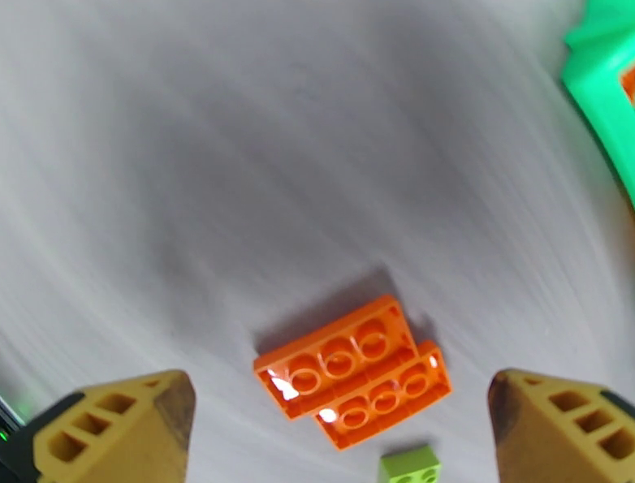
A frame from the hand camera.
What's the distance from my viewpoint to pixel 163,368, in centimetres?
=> Looking through the camera, pixel 163,368 is about 13.2 cm away.
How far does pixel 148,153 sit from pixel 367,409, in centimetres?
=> Pixel 367,409 and pixel 148,153 are 14.4 cm apart.
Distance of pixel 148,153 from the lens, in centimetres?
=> Along the camera's viewing axis, pixel 148,153 is 11.5 cm out.
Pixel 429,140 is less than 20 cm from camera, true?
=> Yes
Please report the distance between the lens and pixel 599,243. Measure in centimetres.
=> Pixel 599,243 sits 17.0 cm from the camera.
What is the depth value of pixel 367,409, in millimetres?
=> Measured from the camera, pixel 367,409 is 141 mm away.
